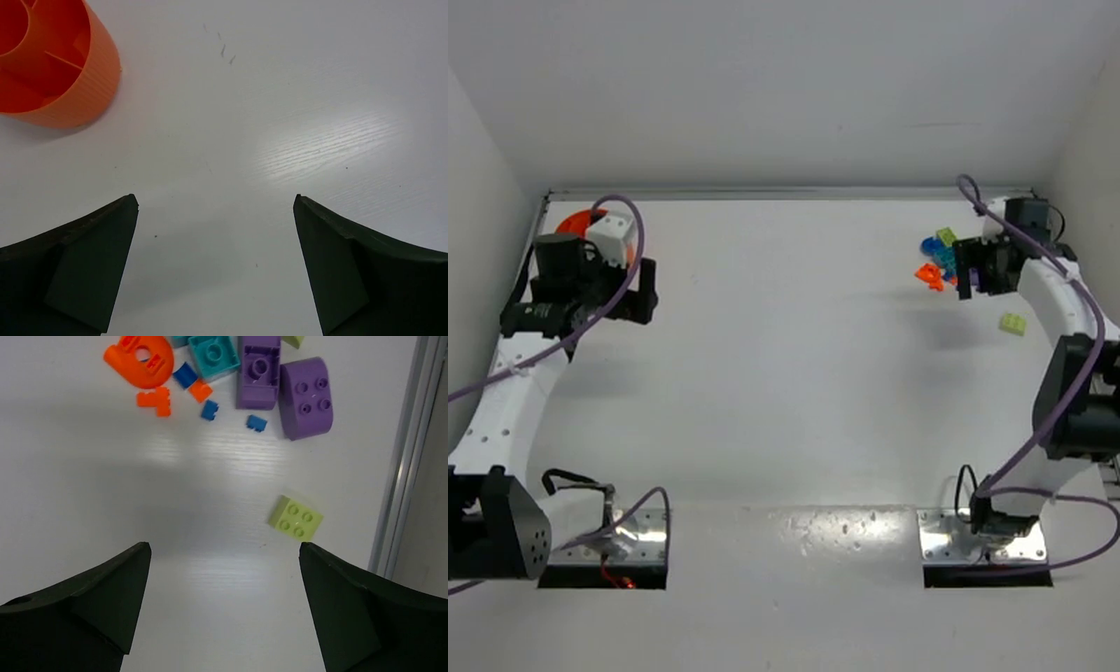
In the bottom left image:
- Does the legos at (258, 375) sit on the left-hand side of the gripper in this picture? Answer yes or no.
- No
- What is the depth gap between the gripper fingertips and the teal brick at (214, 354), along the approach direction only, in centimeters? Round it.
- 16 centimeters
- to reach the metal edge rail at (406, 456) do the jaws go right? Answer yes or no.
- Yes
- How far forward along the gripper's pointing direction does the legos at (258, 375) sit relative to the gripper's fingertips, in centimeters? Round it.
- 14 centimeters
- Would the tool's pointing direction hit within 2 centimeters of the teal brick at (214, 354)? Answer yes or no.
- No
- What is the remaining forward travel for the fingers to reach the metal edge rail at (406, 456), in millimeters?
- 142 millimeters
